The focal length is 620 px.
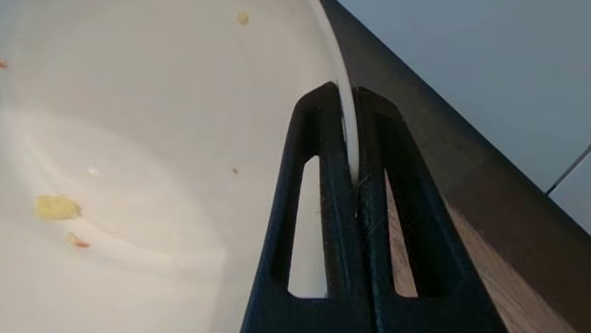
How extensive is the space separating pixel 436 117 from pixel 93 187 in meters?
0.73

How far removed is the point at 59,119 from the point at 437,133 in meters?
0.73

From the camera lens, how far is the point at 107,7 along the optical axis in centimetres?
16.2

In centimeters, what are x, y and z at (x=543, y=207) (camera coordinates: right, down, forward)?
(32.1, 5.3, 81.0)

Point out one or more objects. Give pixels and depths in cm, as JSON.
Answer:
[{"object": "dish", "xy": [63, 107], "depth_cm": 17.7}]

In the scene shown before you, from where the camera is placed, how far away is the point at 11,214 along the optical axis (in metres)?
0.18

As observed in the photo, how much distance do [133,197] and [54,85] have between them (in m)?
0.04

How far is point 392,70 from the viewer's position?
0.90 m

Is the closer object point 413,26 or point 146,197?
point 146,197

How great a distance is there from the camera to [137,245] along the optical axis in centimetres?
18.7

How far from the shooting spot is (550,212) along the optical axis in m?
0.81

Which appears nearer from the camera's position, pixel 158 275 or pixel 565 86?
pixel 158 275

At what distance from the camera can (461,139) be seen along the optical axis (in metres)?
0.85

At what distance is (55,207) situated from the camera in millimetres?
183

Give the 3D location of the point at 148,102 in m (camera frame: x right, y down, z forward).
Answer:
(-0.042, -0.018, 0.176)

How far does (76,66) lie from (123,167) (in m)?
0.03

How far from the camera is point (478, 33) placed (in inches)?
24.88
